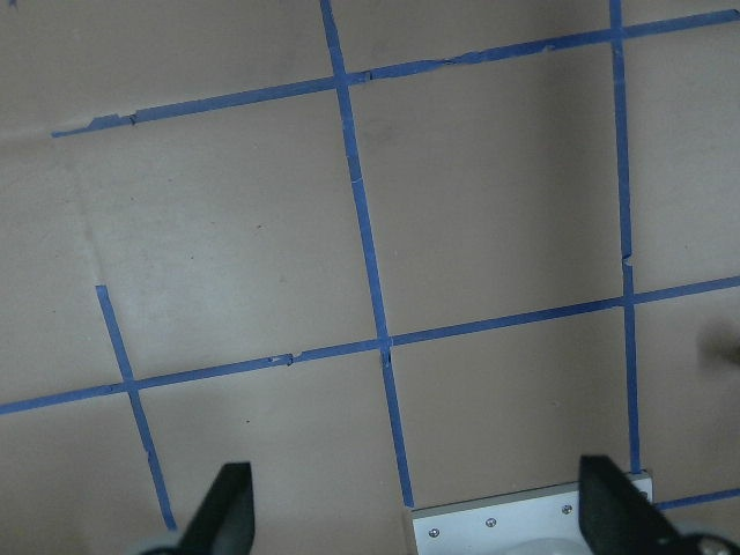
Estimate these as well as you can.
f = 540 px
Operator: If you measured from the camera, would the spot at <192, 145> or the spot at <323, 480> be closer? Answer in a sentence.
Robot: The spot at <192, 145> is in front.
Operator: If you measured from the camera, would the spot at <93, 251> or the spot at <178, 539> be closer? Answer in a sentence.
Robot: The spot at <93, 251> is in front.
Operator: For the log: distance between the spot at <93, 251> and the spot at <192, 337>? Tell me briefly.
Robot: Around 116mm, point to point.
